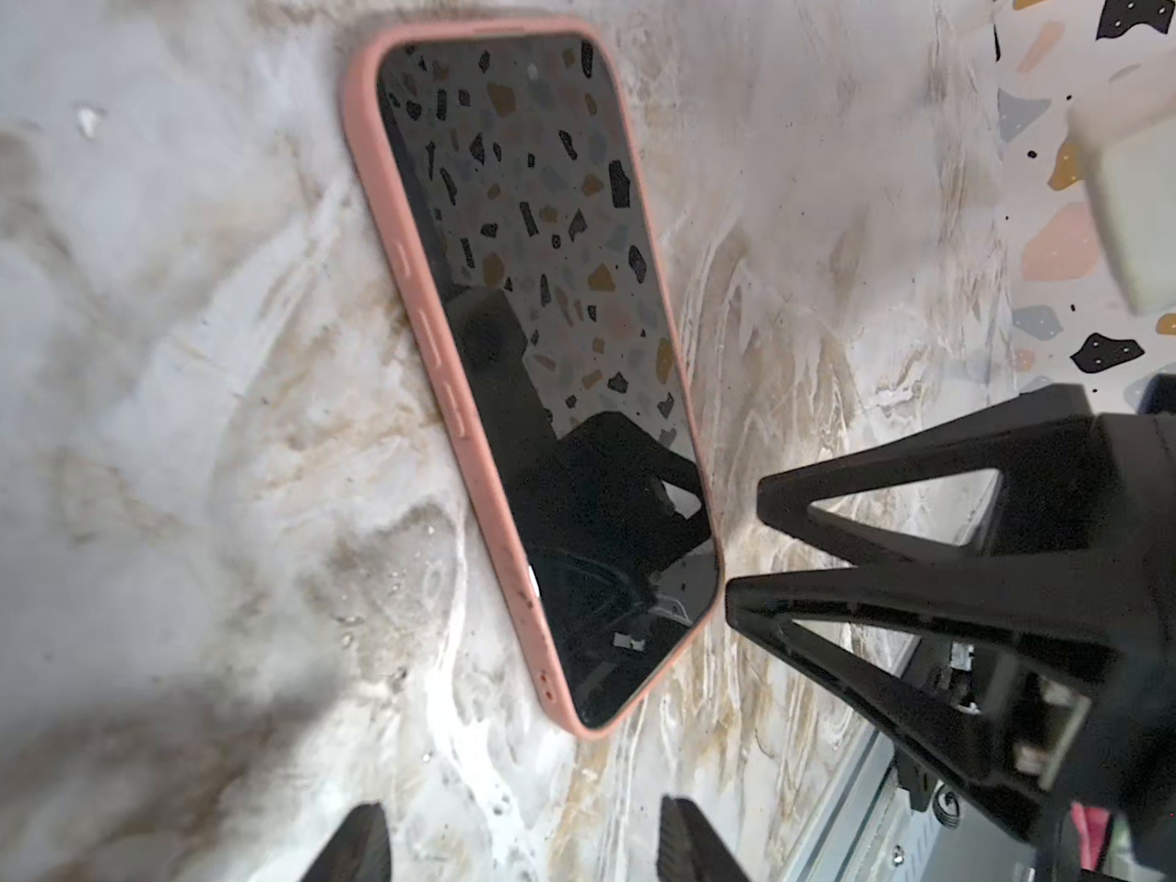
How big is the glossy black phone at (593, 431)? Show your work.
True size ≈ 15.2 cm
Opposite edges: (451, 19), (672, 661)
Size in pixels = √((672 - 451)² + (661 - 19)²) = 679 px
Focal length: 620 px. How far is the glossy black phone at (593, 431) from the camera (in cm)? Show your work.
Depth = focal length · true size / size in pixels = 620 · 15.2 / 679 = 13.9 cm
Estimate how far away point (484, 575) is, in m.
0.14
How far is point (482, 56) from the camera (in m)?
0.13
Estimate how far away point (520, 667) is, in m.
0.15
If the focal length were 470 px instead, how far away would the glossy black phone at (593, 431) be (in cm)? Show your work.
Depth = focal length · true size / size in pixels = 470 · 15.2 / 679 = 10.5 cm
